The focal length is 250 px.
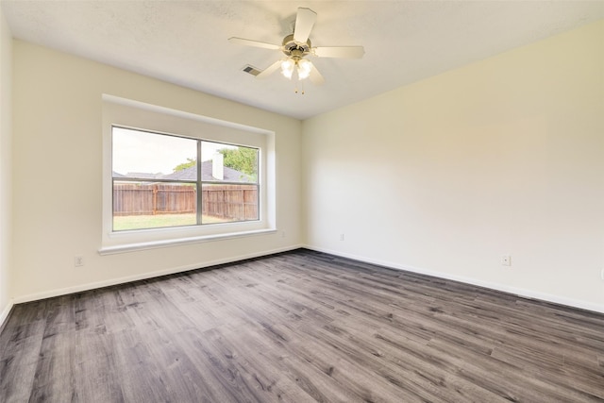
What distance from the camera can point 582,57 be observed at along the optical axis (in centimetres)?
241

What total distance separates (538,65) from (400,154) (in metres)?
1.68

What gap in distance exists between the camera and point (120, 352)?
1811mm

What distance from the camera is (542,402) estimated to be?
4.46 feet

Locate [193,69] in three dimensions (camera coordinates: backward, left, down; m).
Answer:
(-3.12, 1.36, -1.66)

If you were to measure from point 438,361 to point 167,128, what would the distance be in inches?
167

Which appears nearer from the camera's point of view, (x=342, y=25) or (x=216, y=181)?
(x=342, y=25)

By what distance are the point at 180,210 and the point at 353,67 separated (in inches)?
130

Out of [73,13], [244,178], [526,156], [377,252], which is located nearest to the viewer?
[73,13]

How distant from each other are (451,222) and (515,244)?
2.23 feet

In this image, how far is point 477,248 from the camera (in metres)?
3.06

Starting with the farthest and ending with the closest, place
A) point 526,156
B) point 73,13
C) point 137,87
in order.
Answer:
point 137,87 > point 526,156 > point 73,13

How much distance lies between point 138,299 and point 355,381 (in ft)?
8.03

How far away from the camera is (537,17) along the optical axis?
2264 millimetres

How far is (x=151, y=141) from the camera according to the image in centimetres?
371

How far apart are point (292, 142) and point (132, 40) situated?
308cm

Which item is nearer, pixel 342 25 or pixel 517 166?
pixel 342 25

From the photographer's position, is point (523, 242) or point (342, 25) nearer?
point (342, 25)

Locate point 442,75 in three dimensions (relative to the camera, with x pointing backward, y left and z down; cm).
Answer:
(-330, -186, -167)

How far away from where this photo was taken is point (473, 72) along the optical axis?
3.04 metres

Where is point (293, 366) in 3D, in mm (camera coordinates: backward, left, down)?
(-1665, 60, 1109)

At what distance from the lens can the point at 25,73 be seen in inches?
102

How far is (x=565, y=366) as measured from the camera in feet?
5.39
